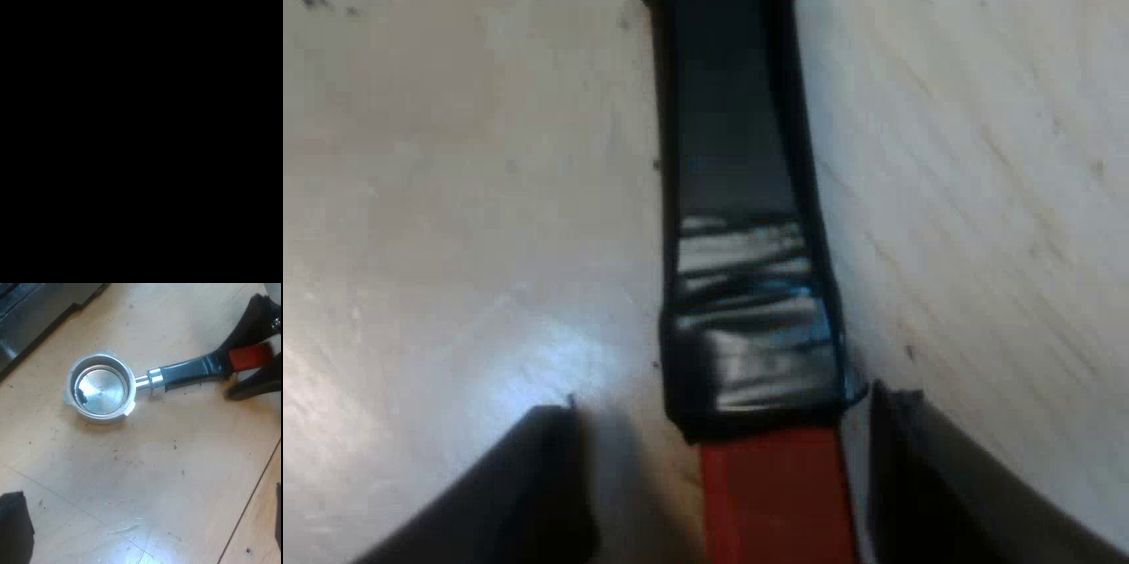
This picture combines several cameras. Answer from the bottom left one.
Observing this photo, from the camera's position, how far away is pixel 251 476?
0.328 metres

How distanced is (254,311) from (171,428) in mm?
128

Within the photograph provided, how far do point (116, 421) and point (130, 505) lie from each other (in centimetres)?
8.2

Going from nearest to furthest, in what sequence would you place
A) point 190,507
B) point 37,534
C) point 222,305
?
point 37,534 → point 190,507 → point 222,305

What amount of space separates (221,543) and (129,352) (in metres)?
0.211

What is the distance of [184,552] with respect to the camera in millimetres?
288

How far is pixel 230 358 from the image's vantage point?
1.162 feet

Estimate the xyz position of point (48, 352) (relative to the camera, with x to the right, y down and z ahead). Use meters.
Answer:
(-0.094, -0.073, 0.369)

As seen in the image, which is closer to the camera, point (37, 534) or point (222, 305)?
point (37, 534)

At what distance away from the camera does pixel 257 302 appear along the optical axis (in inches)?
12.30

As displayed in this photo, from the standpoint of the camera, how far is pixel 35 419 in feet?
1.084

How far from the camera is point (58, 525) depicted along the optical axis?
0.287 metres

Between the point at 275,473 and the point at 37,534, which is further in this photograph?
the point at 275,473

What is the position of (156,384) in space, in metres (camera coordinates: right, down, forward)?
(0.015, -0.037, 0.340)

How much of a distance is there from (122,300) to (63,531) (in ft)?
0.877

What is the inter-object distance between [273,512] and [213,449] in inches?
2.98

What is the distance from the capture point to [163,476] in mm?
318

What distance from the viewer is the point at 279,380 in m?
0.299

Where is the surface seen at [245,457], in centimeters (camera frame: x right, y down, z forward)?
(9.9, 3.3, 33.6)

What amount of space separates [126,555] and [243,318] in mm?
236

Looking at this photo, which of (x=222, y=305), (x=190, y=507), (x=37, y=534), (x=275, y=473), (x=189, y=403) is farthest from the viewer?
(x=222, y=305)

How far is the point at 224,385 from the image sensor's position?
0.375m
